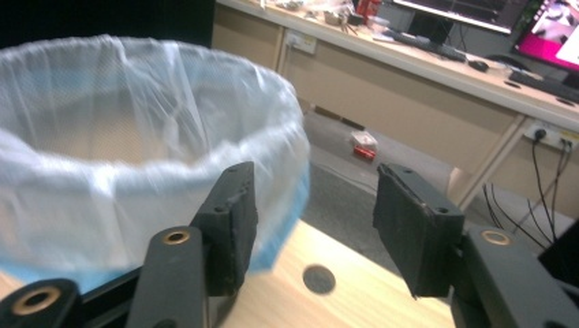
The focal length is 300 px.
From the camera, how far is the desk at pixel (437, 82)? Answer: 4.4 ft
please estimate depth for the liner at pixel (123, 149) Answer: 1.1 ft
What's the distance between the spot at (239, 299) and the desk at pixel (437, 82)? Answer: 4.3 ft
How far off is the spot at (324, 222) from whoever took this picture? Answer: 5.0 ft
Which one is closer up, the spot at (564, 22) or the spot at (413, 264)? Answer: The spot at (413, 264)
Give the 3D distance separating the spot at (324, 222) and the liner at pixel (123, 149). Answer: 4.2 ft
Is the spot at (70, 14) farther from the camera than the spot at (328, 183)? True or false? Answer: False
